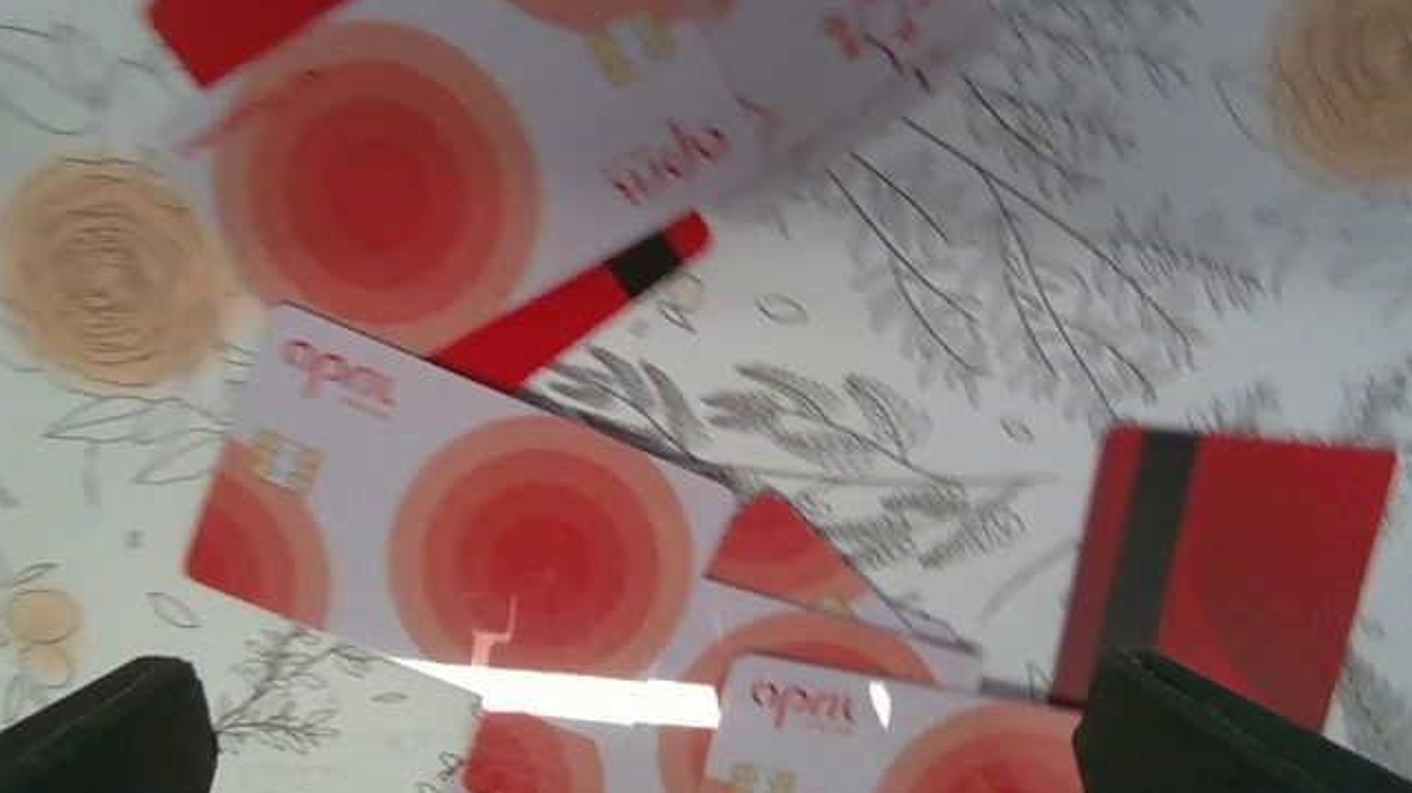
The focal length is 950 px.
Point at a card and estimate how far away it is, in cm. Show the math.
Location: (1236, 518)
Edge pixels: (1079, 560), (1360, 590)
Span in the image = √((1360 − 1079)² + (590 − 560)²) = 283 px
Real span ≈ 5.3 cm
Depth = focal length × real span / span in the image = 950 × 5.3 / 283 = 17.8 cm
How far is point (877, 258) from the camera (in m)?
0.159
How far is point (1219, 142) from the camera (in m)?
0.155
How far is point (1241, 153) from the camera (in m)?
0.156
